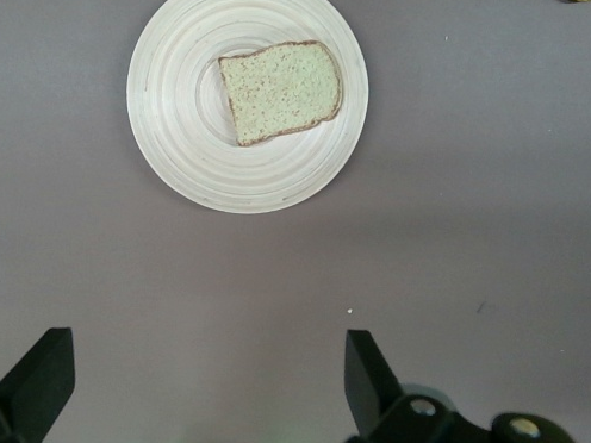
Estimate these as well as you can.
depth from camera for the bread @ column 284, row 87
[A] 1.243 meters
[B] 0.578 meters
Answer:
B
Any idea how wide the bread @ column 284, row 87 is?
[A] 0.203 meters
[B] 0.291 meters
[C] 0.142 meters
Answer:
C
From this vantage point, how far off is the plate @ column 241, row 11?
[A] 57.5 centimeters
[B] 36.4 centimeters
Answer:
A
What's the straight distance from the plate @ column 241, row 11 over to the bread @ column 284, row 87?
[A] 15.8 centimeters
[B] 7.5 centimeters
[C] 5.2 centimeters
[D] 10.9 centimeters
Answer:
D
